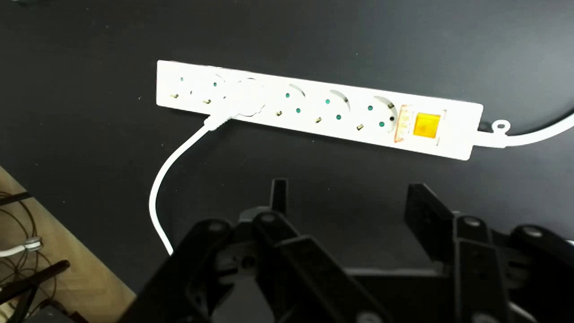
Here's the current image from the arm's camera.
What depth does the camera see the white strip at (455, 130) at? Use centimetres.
29 centimetres

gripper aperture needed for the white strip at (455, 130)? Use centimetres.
5 centimetres

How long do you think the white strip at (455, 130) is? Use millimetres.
340 millimetres

